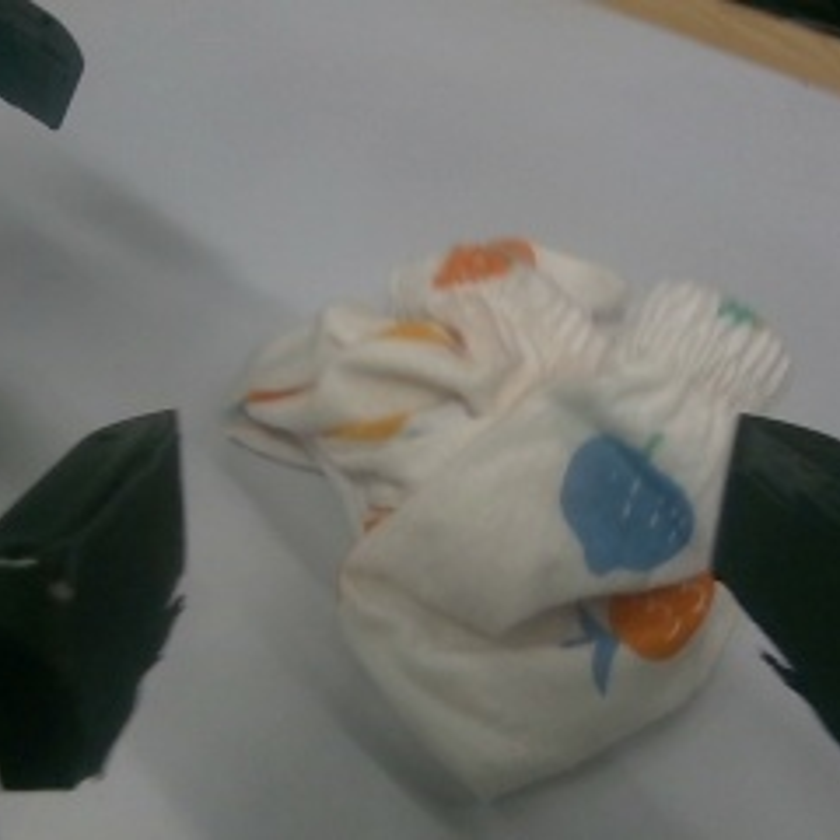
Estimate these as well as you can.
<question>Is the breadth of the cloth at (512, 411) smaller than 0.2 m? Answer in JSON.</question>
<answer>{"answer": true}</answer>
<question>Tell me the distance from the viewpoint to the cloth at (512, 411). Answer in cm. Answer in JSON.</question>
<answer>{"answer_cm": 15.5}</answer>
